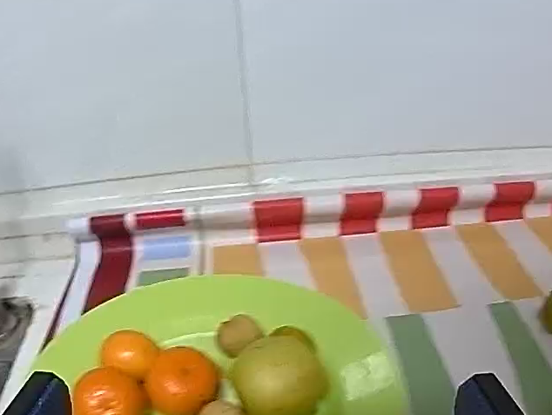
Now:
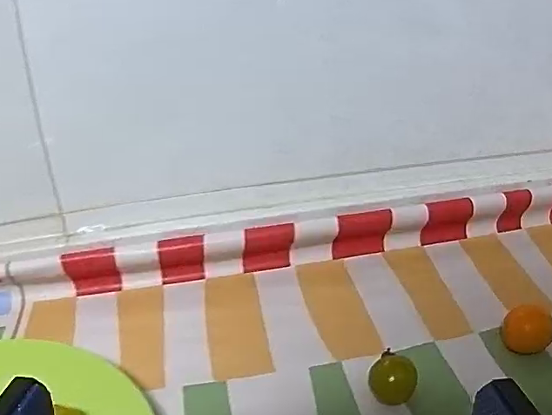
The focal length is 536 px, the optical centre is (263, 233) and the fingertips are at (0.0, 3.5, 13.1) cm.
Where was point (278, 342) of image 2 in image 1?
[456, 284]
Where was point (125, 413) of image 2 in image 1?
[351, 336]
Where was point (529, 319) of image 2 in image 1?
out of view
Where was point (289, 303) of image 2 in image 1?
[456, 255]
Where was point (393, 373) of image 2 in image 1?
out of view
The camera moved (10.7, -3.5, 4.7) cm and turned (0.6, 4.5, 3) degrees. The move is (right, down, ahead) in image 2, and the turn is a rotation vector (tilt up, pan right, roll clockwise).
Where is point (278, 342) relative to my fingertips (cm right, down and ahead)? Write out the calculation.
Match in image 1: (456, 284)
Lens distortion: too large to triangulate
Depth by eye: about 34.6 cm
Right of the camera = (x - centre x) * depth / focal length = (278 - 263) * 34.6 / 536 = 1.0 cm
Down from the camera = (y - centre y) * depth / focal length = (342 - 233) * 34.6 / 536 = 7.0 cm
Offset = (right, down, depth) - fingertips = (1.0, 7.0, 34.6) - (0.0, 3.5, 13.1) = (1.0, 3.5, 21.5) cm
Between the fingers? no
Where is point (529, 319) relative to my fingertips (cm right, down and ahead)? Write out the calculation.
Match in image 1: out of view, so can't triangulate
Depth by eye: about 30.6 cm
Right of the camera: about 16.9 cm
Down from the camera: about 5.4 cm
Offset = (right, down, depth) - fingertips = (16.9, 5.4, 30.6) - (0.0, 3.5, 13.1) = (16.9, 1.9, 17.5) cm
Between the fingers? no
